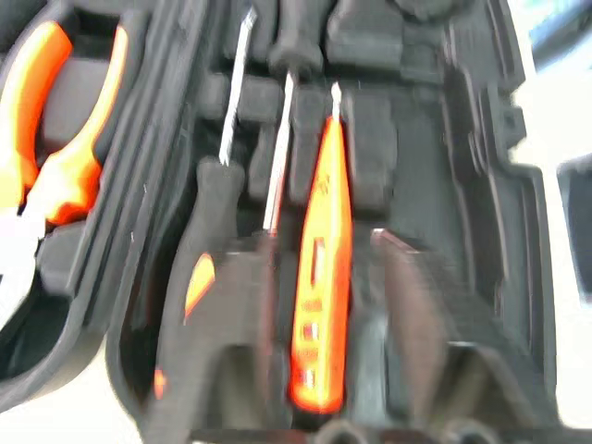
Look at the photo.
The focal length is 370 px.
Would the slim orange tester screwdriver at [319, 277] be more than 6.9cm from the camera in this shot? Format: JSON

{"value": true}

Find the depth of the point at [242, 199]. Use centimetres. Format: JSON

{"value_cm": 13.8}

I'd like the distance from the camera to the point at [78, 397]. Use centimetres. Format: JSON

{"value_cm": 12.5}

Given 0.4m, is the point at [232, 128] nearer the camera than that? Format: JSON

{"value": true}

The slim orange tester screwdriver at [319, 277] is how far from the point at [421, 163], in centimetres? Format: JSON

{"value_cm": 7.7}

